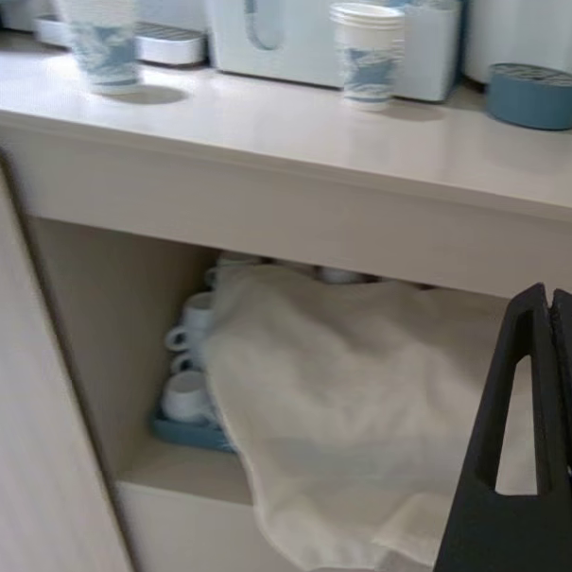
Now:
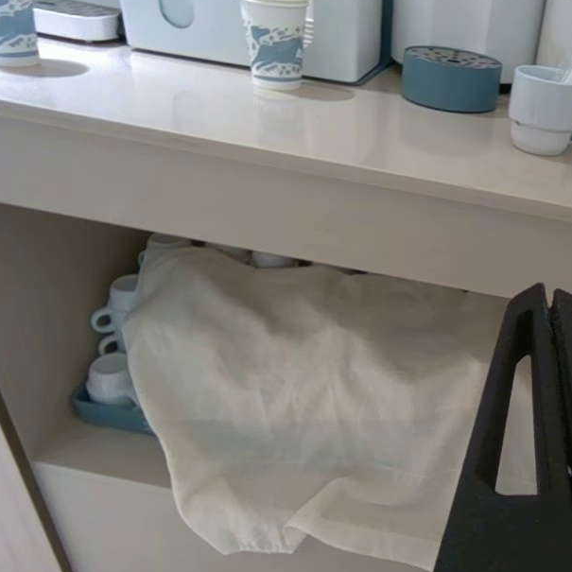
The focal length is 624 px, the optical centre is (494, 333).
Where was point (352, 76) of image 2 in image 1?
[437, 95]
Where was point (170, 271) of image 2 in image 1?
[247, 289]
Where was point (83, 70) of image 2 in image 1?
[182, 96]
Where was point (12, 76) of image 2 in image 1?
[115, 103]
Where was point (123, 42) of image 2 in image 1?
[208, 64]
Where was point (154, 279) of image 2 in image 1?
[231, 297]
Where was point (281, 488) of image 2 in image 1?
[361, 503]
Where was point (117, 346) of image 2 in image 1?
[190, 364]
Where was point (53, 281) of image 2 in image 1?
[136, 301]
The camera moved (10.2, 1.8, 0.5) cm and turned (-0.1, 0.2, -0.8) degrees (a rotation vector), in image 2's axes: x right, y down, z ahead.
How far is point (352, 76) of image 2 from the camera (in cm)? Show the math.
Match in image 1: (437, 95)
Lens distortion: small
Without the rotation = (437, 95) rotated by (0.1, -0.2, 0.8) degrees = (438, 93)
Disparity in x = 438 − 352 = 86 px
Pixels from centre = 438 − 494 = -56 px
Depth = (focal length × move right − pixels from centre × move ahead) ÷ disparity = (624 × 10.2 − (-56) × 0.5) ÷ 86 = (6364.8 − (-28)) ÷ 86 = 6392.8 ÷ 86 = 74.3 cm
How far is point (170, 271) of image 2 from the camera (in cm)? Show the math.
Match in image 1: (247, 289)
Lens distortion: small
Without the rotation = (247, 289) rotated by (0.1, -0.2, 0.8) degrees = (245, 284)
Disparity in x = 245 − 170 = 75 px
Pixels from centre = 245 − 494 = -249 px
Depth = (focal length × move right − pixels from centre × move ahead) ÷ disparity = (624 × 10.2 − (-249) × 0.5) ÷ 75 = (6364.8 − (-124.5)) ÷ 75 = 6489.3 ÷ 75 = 86.5 cm
